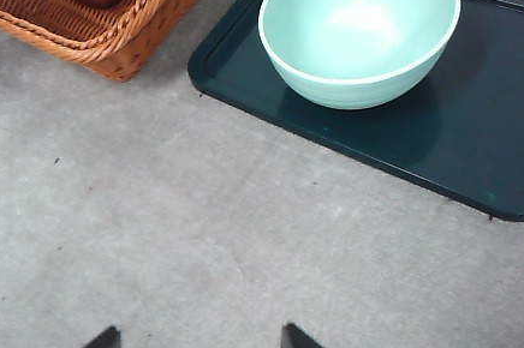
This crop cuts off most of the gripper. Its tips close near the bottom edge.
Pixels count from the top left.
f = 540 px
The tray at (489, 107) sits 304 mm from the gripper's fingertips.
